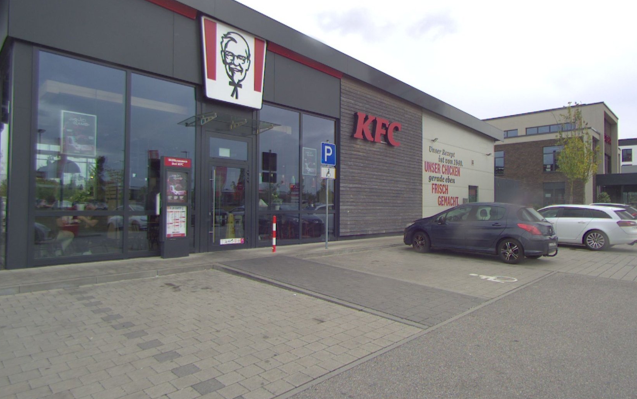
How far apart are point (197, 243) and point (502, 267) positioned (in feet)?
23.9

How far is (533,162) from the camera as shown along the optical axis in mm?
31190

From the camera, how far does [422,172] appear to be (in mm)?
17281

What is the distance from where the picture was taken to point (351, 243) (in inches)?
447

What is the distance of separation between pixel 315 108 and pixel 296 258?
5.79m

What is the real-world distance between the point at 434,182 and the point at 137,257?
45.1ft

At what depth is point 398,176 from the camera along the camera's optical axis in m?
15.9

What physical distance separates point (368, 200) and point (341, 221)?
1.69 metres

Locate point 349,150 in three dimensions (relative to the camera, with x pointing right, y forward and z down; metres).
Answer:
(1.12, 13.64, -1.69)

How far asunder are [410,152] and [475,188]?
23.4ft

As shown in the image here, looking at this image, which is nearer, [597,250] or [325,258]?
[325,258]

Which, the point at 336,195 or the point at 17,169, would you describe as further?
the point at 336,195

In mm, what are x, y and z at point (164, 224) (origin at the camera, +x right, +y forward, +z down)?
(-3491, 8869, 537)

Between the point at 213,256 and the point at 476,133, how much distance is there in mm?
18189

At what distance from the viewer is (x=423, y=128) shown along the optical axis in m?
17.4

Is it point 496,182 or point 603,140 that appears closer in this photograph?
point 496,182

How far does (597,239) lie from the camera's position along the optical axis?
1217 cm

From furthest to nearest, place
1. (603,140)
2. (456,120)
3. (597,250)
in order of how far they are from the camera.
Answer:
(603,140) > (456,120) > (597,250)

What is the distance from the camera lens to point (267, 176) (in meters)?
13.0

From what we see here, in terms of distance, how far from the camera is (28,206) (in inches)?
294

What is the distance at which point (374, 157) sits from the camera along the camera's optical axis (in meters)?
14.7

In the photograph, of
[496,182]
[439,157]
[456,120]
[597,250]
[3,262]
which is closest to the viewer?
[3,262]

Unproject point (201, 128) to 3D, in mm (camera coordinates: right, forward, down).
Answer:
(-2956, 9808, -1724)
